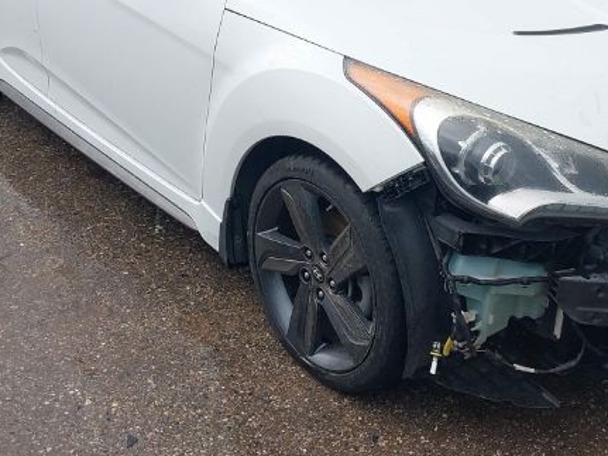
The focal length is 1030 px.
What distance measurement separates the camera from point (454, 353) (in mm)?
2815

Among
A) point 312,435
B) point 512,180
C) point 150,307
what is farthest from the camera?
point 150,307

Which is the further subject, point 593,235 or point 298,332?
point 298,332

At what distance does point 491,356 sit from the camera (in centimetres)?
278

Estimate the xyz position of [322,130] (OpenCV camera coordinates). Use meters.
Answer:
(0.05, -0.26, 2.78)

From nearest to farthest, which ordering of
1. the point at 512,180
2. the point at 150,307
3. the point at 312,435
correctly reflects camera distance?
the point at 512,180, the point at 312,435, the point at 150,307

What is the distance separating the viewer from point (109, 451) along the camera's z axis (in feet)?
9.49

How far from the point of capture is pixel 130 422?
9.86ft

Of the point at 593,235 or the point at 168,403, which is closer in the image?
the point at 593,235

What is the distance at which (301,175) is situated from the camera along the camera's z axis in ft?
9.61

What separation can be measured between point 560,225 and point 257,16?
43.6 inches

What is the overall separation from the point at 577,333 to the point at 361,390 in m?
0.65

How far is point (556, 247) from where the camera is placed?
265 cm

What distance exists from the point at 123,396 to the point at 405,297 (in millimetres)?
947

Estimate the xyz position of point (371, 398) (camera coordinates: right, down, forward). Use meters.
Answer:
(0.20, 0.50, 3.12)

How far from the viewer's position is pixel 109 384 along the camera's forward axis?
317 cm

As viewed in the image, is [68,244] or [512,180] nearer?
[512,180]

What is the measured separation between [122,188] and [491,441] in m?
2.11

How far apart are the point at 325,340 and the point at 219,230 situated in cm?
51

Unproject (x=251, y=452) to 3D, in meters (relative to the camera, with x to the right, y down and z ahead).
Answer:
(-0.14, 0.62, 2.91)

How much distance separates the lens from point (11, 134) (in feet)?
16.4

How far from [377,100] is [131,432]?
1.16m

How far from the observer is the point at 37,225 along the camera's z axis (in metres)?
4.13
